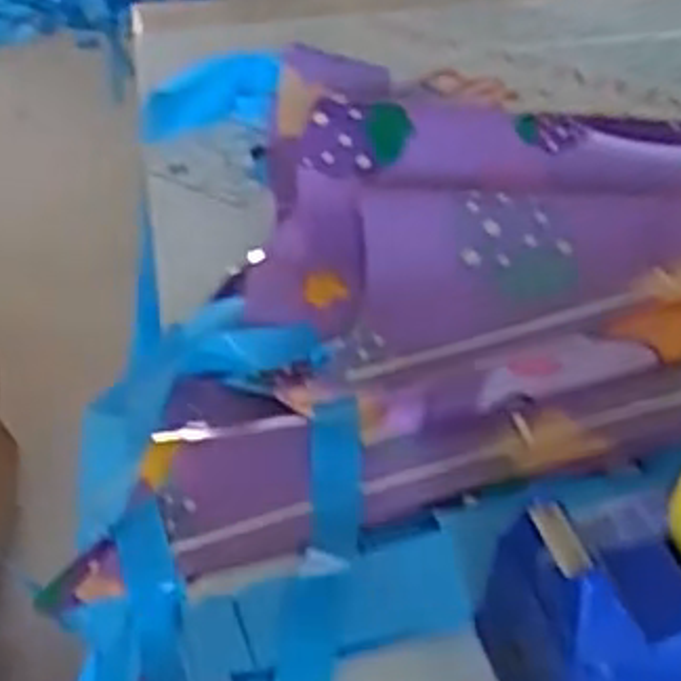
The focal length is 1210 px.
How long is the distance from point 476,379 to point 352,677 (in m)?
0.171

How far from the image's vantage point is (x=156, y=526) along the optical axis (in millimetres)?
553

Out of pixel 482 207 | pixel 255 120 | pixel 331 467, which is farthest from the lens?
pixel 255 120

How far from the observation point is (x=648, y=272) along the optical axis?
68.7 centimetres

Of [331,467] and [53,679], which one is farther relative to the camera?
[53,679]

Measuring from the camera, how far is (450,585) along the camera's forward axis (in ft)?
1.756

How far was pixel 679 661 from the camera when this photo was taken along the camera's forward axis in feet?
1.490

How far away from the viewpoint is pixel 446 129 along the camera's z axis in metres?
0.777

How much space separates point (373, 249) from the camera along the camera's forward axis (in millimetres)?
709

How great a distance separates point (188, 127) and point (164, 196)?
0.261 feet

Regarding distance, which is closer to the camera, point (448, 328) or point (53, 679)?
point (448, 328)

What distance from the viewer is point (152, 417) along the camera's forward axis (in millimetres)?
640

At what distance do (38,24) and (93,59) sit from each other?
0.494 feet

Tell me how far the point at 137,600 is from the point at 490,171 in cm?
34.4

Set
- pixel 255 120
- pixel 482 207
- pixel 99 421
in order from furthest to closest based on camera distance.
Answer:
pixel 255 120 > pixel 482 207 > pixel 99 421

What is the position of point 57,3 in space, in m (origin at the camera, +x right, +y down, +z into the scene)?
(-0.534, -0.639, 2.221)

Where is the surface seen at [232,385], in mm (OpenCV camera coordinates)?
(-58, 24, 640)

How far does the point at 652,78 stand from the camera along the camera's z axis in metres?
0.913

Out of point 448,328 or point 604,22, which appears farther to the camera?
point 604,22

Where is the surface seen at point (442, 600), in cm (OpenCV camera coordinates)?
(4.2, 11.1, 53.0)

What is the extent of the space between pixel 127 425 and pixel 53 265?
105.8 cm

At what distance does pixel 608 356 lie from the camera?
2.069 feet

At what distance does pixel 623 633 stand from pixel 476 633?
0.285 feet
